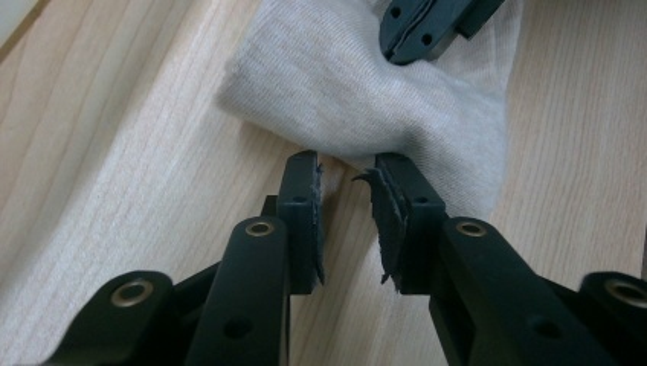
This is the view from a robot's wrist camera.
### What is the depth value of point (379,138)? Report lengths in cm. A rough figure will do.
9 centimetres

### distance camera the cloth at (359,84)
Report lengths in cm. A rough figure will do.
9 centimetres

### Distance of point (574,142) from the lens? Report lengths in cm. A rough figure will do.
13 centimetres

